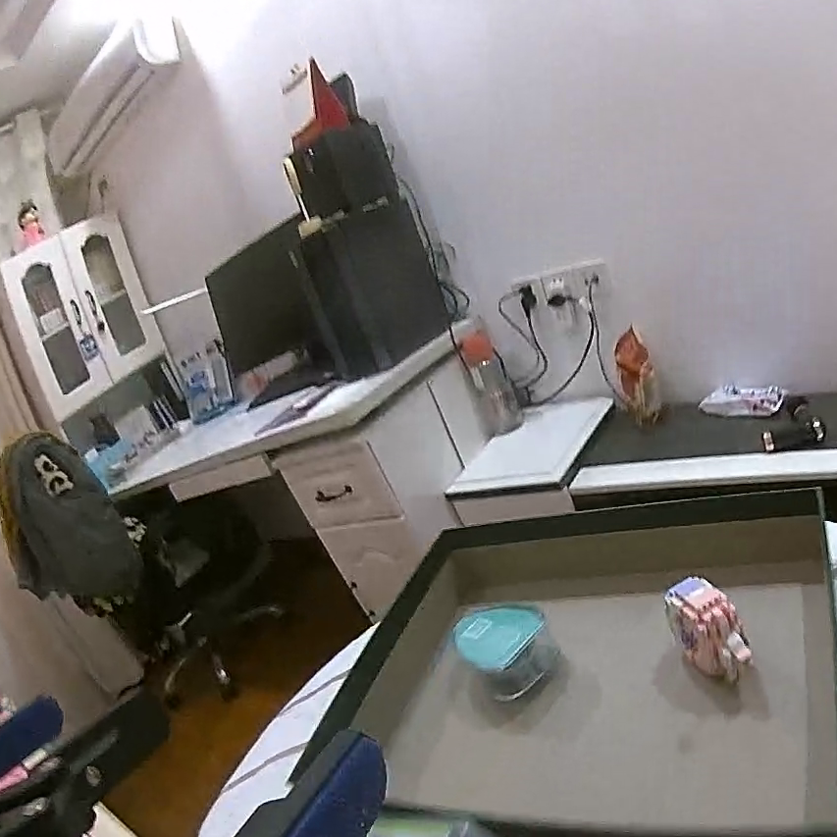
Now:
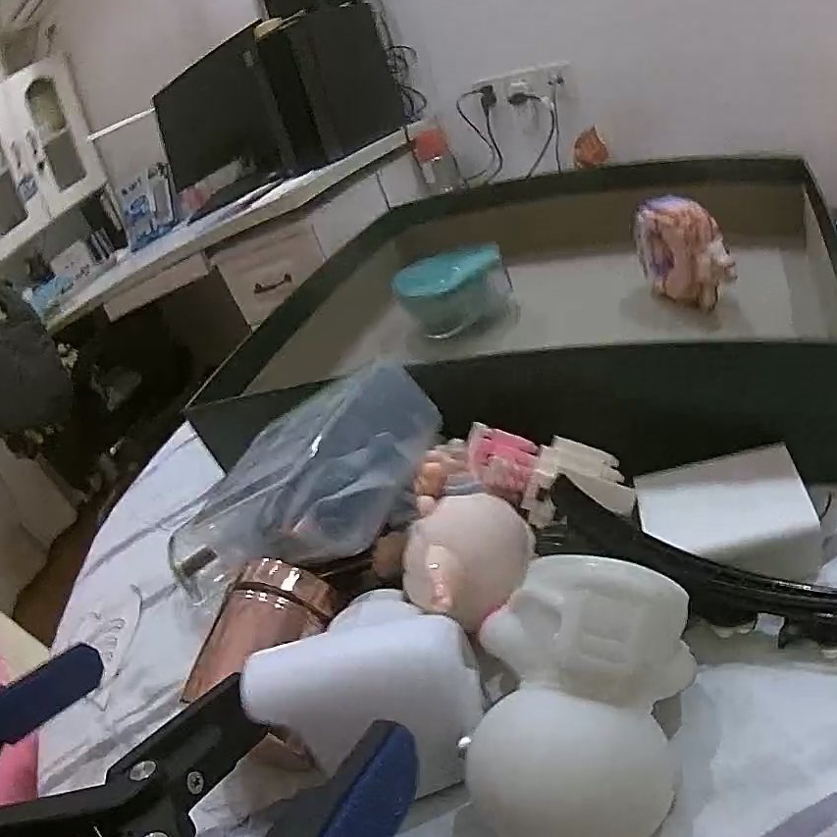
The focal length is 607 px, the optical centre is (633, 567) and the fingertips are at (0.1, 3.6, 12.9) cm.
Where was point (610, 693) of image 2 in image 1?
out of view
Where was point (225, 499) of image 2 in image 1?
out of view
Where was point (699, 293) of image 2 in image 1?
[723, 673]
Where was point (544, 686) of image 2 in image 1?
out of view
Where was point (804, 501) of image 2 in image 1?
out of view
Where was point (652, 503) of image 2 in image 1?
out of view
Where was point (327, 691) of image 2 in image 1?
out of view
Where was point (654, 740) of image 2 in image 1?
out of view
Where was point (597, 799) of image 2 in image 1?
out of view
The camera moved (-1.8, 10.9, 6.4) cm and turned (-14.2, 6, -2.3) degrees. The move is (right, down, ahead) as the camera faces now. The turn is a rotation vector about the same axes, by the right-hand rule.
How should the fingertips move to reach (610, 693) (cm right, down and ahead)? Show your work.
In image 1: out of view, so can't triangulate
Estimated depth ~ 12.5 cm
Right of the camera = (x - centre x) * depth / focal length = (610 - 633) * 12.5 / 607 = -0.5 cm
Down from the camera = (y - centre y) * depth / focal length = (693 - 567) * 12.5 / 607 = 2.6 cm
From the fingertips = (right, down, depth) - fingertips = (-0.5, 2.6, 12.5) - (0.1, 3.6, 12.9) = (-0.6, -1.0, -0.4) cm
Would the fingertips close on that exact spot? maybe
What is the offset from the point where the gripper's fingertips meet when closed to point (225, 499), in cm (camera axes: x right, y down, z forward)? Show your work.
In image 1: out of view, so can't triangulate
Estimated depth ~ 16.7 cm
Right of the camera ~ -13.5 cm
Down from the camera ~ -2.3 cm
From the fingertips = (right, down, depth) - fingertips = (-13.5, -2.3, 16.7) - (0.1, 3.6, 12.9) = (-13.6, -5.9, 3.8) cm
Would the fingertips close on that exact spot? no
